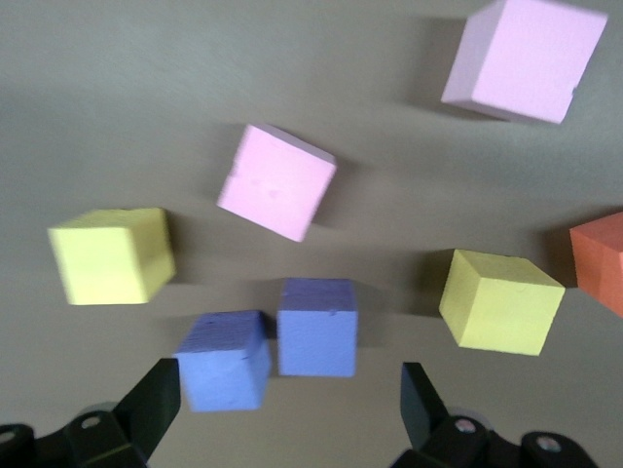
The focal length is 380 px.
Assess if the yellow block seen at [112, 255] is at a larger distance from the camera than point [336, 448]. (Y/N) N
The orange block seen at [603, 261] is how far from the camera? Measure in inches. 11.2 inches
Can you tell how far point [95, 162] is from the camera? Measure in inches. 12.3 inches
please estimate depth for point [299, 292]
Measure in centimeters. 31.4 centimeters
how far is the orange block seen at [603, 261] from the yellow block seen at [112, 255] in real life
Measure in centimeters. 36.8 centimeters
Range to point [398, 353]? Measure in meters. 0.362 meters
